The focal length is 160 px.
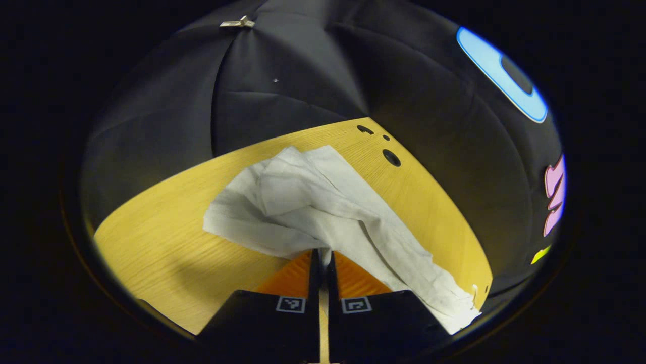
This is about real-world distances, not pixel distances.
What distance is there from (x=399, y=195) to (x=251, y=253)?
0.784ft

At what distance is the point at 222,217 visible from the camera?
0.112 meters

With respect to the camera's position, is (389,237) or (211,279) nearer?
(211,279)

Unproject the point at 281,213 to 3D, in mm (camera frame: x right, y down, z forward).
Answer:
(-36, 28, 138)

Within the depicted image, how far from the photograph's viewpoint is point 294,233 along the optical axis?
13.0 cm

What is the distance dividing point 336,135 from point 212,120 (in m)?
0.384

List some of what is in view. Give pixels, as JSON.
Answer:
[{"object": "yellow wooden table", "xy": [161, 247]}]

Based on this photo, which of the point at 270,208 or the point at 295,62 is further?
the point at 295,62

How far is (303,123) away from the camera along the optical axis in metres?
0.483

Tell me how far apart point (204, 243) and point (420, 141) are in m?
0.492

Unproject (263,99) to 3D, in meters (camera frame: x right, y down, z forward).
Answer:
(-0.179, -0.295, 0.404)

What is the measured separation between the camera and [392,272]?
14.3 centimetres

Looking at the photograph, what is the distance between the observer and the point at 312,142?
23.6 cm

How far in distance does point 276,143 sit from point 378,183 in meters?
0.165

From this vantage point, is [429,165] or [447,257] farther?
[429,165]

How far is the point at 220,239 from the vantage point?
106 mm

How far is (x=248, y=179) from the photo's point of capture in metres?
0.143

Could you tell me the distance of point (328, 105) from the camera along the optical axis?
0.437m
